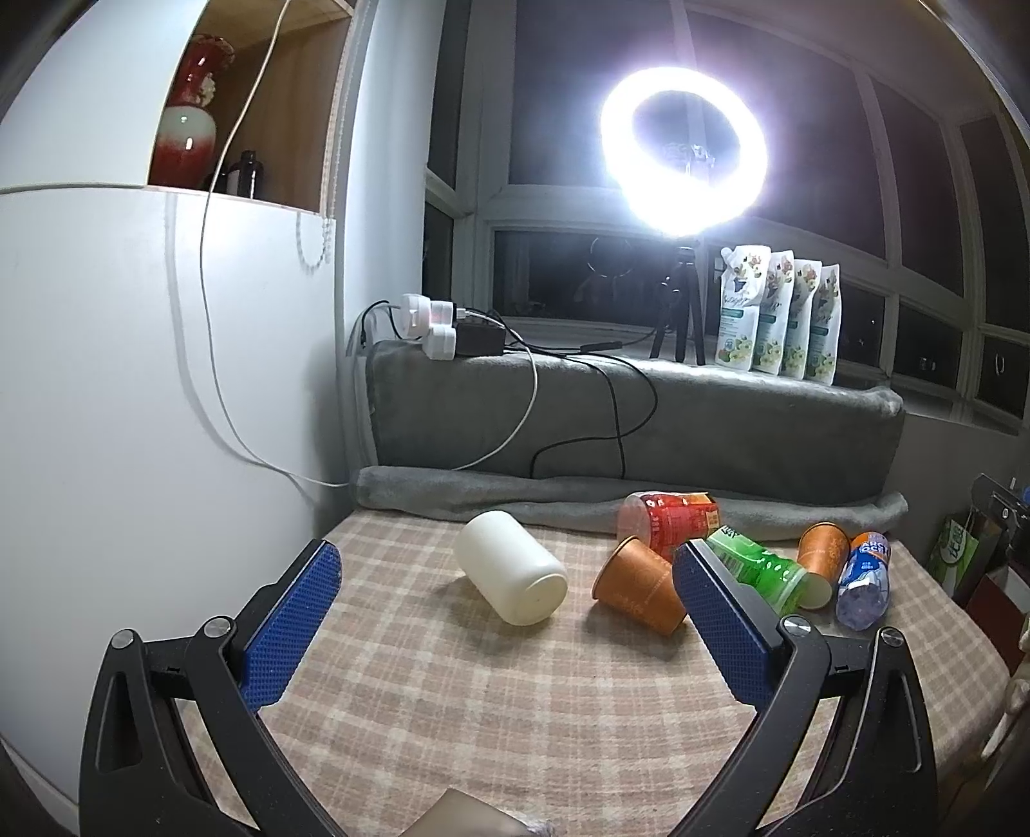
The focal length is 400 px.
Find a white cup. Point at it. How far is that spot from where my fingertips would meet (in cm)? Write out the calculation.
Where the fingertips would meet: pixel (506, 531), depth ~ 13.1 cm
White cup: pixel (512, 567), depth ~ 30.6 cm
Forward = object depth - fingertip depth = 30.6 - 13.1 = 17.5 cm
Right of the fingertips ~ 0.5 cm
Down from the fingertips ~ 7.7 cm
Straight-line distance = sqrt(forward**2 + right**2 + down**2) = sqrt(17.5**2 + 0.5**2 + 7.7**2) = 19.1 cm
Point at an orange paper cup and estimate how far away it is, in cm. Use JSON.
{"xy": [638, 593], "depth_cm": 30.0}
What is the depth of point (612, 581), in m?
0.314
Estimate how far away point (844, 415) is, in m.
0.404
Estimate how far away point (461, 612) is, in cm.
33.0
